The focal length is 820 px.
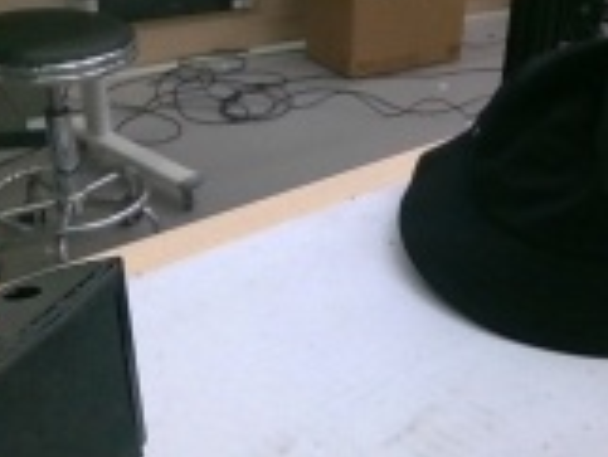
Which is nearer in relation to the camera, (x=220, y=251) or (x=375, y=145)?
(x=220, y=251)

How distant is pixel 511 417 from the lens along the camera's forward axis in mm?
482

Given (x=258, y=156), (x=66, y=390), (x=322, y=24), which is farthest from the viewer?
(x=322, y=24)

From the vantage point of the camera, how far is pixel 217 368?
0.530 m

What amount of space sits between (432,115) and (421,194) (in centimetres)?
201.2

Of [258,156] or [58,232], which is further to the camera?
[258,156]

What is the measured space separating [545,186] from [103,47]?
1201 mm

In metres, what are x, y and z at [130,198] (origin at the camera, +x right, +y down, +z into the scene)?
(-0.391, -0.069, 2.004)

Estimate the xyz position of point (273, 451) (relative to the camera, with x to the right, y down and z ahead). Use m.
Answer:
(-0.015, 0.125, 0.465)

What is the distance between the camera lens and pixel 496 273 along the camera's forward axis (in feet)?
1.845

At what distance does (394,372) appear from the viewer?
52.3 cm

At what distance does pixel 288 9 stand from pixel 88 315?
311.9 centimetres

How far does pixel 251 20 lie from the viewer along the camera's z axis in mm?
3035

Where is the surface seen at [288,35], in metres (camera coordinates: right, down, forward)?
(-0.044, -0.720, 3.141)

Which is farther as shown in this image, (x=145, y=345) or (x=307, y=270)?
(x=307, y=270)

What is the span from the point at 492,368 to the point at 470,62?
2.713 meters

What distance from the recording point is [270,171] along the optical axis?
2.232 metres

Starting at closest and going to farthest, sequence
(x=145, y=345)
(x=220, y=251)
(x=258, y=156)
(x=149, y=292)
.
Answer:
(x=145, y=345) < (x=149, y=292) < (x=220, y=251) < (x=258, y=156)

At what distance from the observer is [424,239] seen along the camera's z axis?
0.615 meters

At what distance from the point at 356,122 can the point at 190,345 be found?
205.5 centimetres

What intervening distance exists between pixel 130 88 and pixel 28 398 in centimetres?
276.5

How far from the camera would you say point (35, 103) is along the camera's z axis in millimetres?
2501

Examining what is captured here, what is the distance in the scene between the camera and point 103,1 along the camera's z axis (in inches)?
108.64
